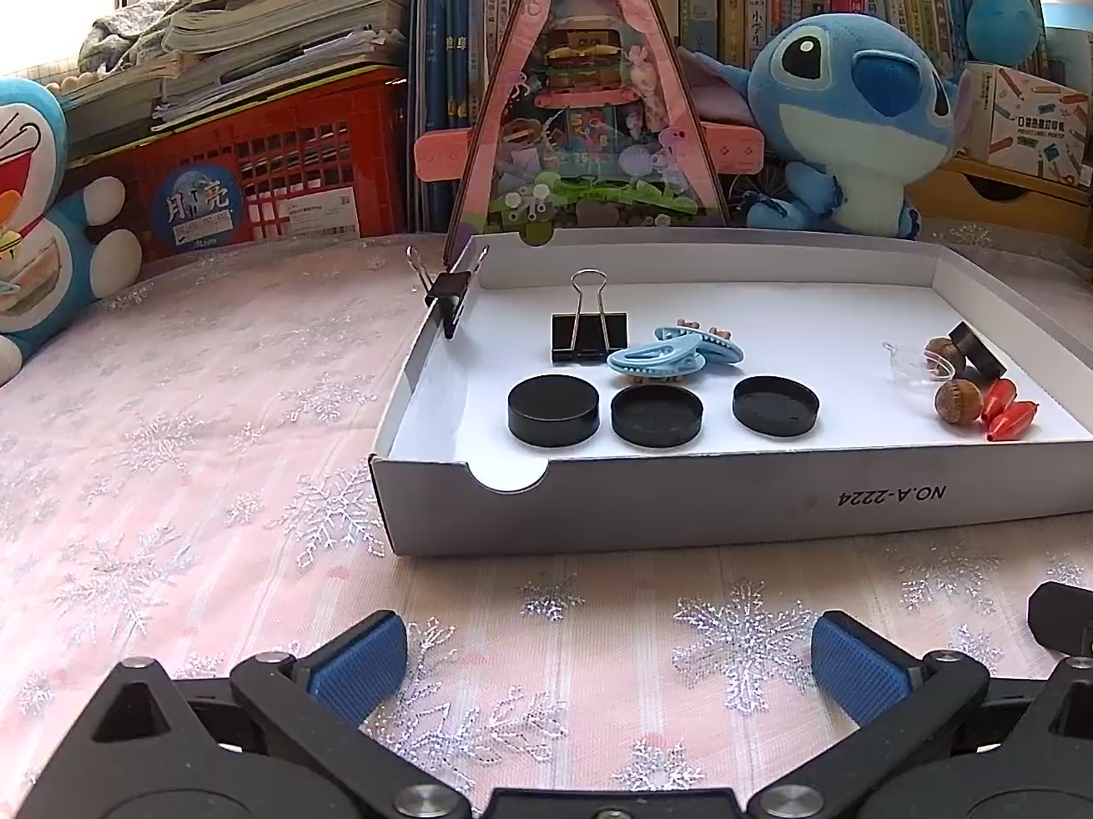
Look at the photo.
How about the black puck located at x=554, y=409, does it exceed 7.4cm across? Answer yes or no.
Answer: No.
What's the depth to the red crate located at x=331, y=138?
Answer: Its depth is about 39.7cm.
Could you check which is nearer to the camera, the blue Stitch plush located at x=846, y=97 or the black puck located at x=554, y=409?
Answer: The black puck is in front.
